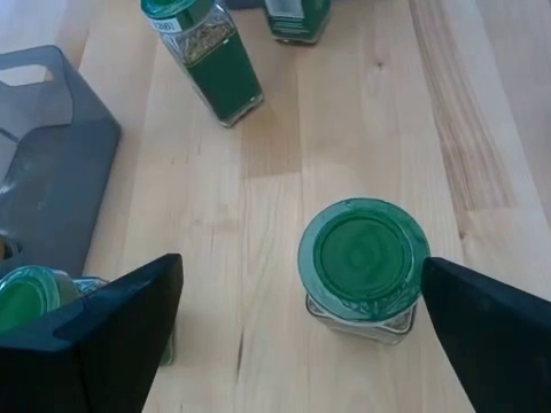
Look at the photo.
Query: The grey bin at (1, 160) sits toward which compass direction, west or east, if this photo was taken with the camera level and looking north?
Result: west
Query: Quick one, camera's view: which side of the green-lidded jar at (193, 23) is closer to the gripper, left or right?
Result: right
